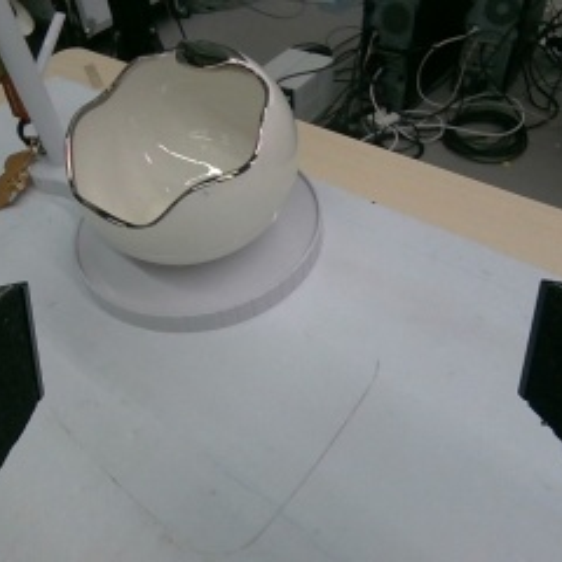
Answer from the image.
The z-distance from the camera to the brown charm is 40.7 cm.
The z-distance from the camera to the white post is 35.2 cm.
The z-distance from the camera to the bowl is 34.1 cm.
Width-wise, the bowl comes in at 12.1 cm.
